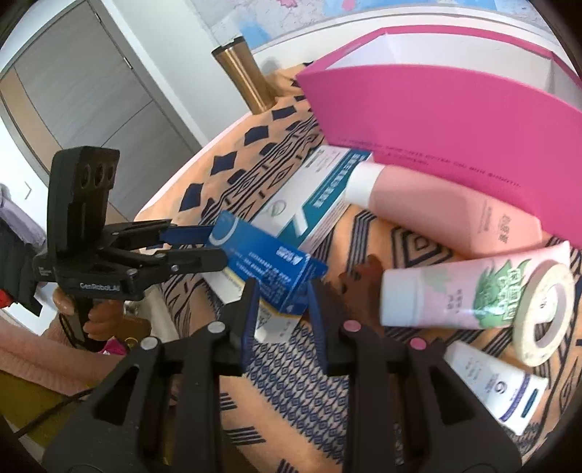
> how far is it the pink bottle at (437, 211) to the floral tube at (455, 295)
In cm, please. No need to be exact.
6
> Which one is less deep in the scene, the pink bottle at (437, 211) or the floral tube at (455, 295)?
floral tube
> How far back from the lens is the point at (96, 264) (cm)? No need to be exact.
11
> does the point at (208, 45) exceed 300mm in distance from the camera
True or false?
True
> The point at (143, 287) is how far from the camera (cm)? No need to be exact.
12
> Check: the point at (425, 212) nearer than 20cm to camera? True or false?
True
